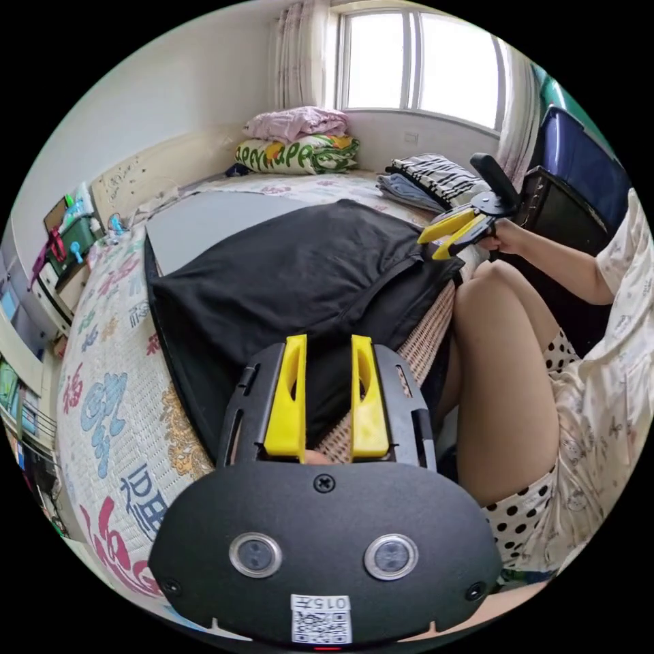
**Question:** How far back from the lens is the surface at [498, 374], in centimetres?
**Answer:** Roughly 26.9 centimetres.

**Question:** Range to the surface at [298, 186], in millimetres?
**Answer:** The camera is 983 millimetres from the surface at [298, 186].

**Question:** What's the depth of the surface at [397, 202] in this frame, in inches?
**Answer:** Depth: 31.0 inches.

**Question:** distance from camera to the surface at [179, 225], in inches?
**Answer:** Estimated at 25.9 inches.

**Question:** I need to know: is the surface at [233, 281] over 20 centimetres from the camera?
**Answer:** yes

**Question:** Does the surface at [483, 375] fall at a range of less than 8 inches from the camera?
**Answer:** no

